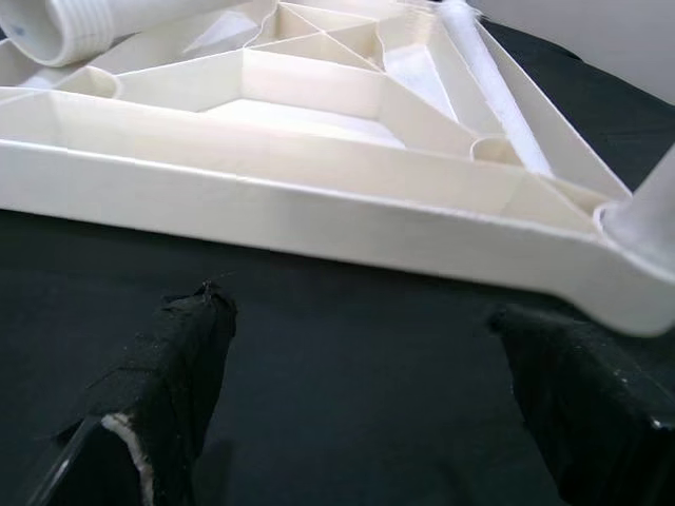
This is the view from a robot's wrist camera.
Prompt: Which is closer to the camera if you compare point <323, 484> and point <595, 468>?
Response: point <595, 468>

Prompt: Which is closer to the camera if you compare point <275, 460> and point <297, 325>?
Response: point <275, 460>

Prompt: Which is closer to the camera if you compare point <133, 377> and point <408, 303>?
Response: point <133, 377>

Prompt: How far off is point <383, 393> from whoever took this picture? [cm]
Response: 13.6 centimeters

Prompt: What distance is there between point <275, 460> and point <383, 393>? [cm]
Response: 3.9 centimeters

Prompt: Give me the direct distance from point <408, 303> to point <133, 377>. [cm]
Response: 11.4 centimeters

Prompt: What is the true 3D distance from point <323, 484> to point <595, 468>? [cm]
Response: 7.0 centimeters

